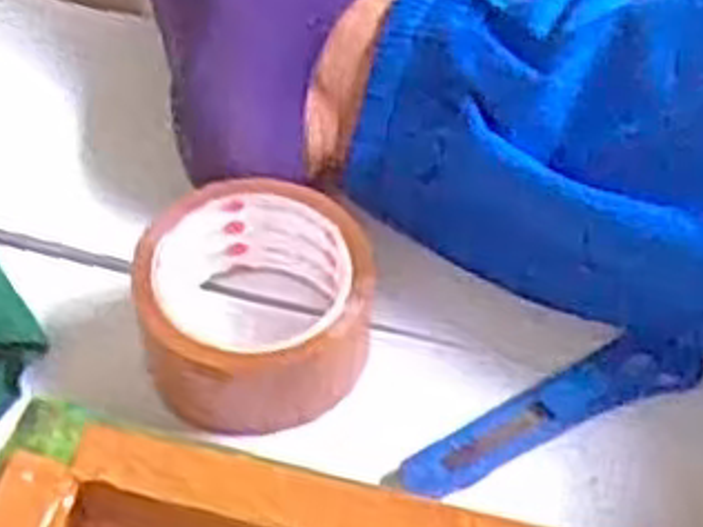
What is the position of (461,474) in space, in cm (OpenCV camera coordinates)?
(4.3, 8.3, 55.3)

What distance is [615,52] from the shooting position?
549mm

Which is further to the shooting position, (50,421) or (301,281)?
(301,281)

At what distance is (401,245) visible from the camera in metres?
0.611

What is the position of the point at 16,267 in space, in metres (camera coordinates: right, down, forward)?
(-0.152, 0.002, 0.620)

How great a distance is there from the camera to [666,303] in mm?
562

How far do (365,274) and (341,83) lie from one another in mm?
99

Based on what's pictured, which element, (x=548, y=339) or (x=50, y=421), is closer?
(x=50, y=421)

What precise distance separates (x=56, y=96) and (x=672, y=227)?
0.985 ft

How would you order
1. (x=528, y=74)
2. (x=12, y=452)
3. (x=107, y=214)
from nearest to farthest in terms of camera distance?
(x=12, y=452) < (x=528, y=74) < (x=107, y=214)

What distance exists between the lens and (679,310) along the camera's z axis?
0.561m

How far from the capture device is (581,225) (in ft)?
1.837

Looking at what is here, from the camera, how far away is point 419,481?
21.81 inches

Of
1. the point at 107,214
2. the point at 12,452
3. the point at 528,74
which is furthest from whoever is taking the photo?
the point at 107,214

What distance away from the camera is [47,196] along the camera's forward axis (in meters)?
0.637

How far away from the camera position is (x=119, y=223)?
0.621 meters

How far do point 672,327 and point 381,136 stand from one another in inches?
5.68

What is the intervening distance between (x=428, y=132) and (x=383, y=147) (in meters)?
0.025

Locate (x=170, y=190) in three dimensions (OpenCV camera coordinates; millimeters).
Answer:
(-82, -33, 625)

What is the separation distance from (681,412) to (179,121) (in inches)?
10.20

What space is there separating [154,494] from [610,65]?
0.239 metres

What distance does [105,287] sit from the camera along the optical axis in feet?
1.978

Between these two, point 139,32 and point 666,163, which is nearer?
point 666,163
